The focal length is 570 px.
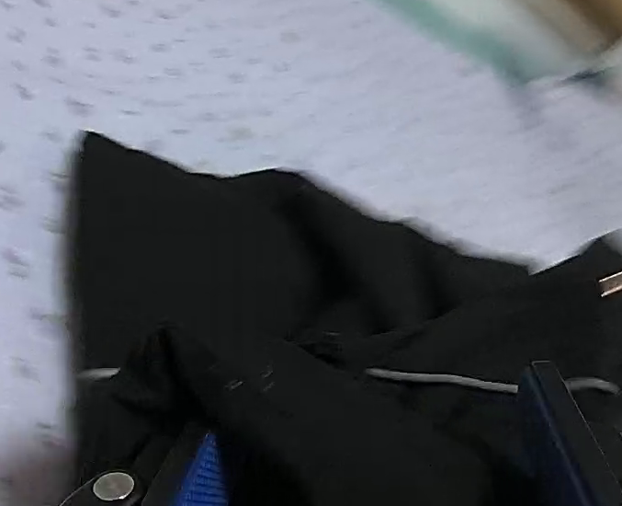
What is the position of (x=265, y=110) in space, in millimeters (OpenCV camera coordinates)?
(-42, -126, 496)

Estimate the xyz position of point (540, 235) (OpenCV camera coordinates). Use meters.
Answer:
(0.307, -0.021, 0.716)

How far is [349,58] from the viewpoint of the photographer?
2.277 ft

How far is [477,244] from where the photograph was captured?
0.587 metres

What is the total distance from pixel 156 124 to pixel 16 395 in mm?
229

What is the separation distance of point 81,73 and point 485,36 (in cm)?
92.9

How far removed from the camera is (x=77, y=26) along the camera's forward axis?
0.393 m

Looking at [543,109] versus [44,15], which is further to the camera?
[543,109]

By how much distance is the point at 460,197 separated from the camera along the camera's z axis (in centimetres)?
63.6

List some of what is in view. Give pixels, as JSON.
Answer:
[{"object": "black garment", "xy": [312, 258]}]

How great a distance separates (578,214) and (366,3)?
0.489m

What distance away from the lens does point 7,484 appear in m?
0.189

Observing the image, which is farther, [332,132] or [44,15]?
[332,132]

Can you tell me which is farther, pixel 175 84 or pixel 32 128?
pixel 175 84

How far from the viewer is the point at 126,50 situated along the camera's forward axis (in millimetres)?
417

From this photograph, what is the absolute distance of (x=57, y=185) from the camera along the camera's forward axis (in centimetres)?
30.1

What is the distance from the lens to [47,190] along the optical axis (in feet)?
0.968

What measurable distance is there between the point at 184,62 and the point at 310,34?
0.247 meters
